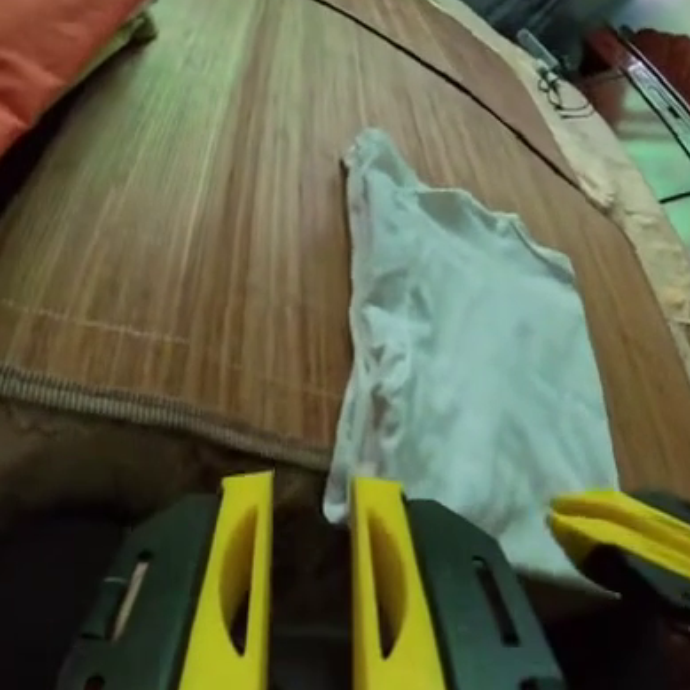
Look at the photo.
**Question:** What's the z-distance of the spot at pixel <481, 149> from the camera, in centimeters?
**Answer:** ~81.1 centimeters

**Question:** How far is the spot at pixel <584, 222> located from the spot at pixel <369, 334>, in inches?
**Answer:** ~33.1 inches

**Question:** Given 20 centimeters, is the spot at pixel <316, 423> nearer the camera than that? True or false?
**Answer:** false

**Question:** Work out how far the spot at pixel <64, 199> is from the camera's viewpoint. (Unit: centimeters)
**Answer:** ~29.2 centimeters

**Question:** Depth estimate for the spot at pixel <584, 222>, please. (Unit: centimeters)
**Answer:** ~99.6 centimeters

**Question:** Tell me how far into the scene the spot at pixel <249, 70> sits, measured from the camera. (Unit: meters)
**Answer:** ~0.517 meters

